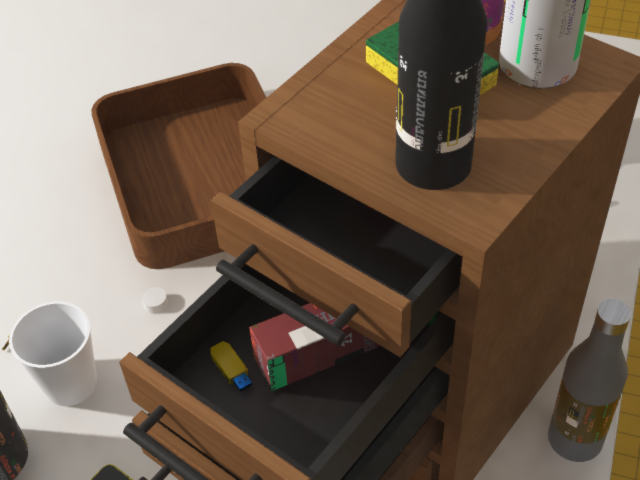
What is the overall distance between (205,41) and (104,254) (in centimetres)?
44.2

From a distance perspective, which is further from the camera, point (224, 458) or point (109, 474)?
point (109, 474)

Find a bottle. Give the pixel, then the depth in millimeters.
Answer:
(591, 386), 978 millimeters

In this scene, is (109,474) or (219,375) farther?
(109,474)

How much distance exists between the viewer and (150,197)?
135.9 centimetres

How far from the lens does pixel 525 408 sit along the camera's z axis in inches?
44.38

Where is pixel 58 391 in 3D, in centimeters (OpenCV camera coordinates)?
(-29.1, 16.9, 112.0)

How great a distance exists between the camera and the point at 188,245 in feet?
4.147

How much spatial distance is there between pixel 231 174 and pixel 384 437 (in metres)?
0.614

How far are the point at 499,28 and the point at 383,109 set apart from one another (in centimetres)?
14.2

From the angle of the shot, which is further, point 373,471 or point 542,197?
point 373,471

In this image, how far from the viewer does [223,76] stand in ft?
4.753

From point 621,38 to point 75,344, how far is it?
0.940 metres

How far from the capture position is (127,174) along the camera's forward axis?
1389 mm

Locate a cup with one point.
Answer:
(55, 343)

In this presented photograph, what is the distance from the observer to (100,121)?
4.621 ft

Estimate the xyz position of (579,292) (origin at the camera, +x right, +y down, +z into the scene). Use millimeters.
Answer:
(277, 56, 1074)

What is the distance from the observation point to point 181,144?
56.06 inches

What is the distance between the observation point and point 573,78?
2.795 ft
